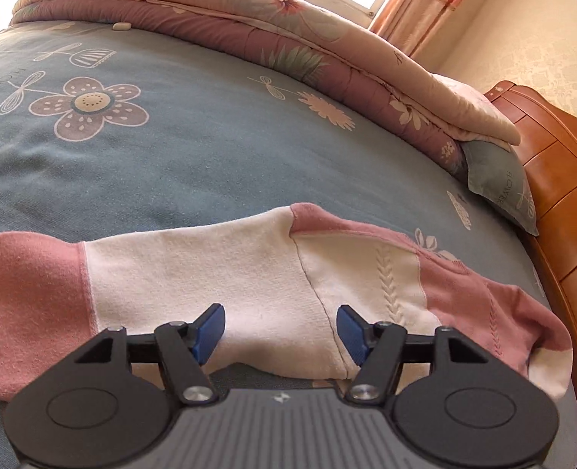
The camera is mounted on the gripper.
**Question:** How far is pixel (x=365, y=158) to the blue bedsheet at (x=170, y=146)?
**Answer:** 356mm

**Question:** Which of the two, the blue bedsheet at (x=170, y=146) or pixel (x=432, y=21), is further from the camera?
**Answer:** pixel (x=432, y=21)

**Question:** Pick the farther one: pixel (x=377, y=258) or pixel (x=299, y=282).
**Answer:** pixel (x=377, y=258)

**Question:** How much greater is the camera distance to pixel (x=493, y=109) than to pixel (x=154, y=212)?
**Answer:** 531mm

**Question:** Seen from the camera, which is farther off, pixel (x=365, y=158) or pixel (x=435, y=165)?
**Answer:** pixel (x=435, y=165)

